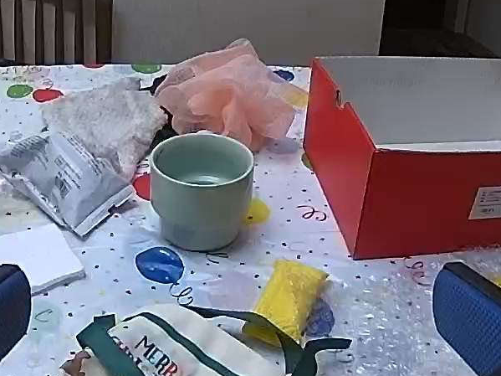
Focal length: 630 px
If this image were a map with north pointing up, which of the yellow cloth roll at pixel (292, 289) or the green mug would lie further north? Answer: the green mug
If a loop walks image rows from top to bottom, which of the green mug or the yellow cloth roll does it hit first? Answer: the green mug
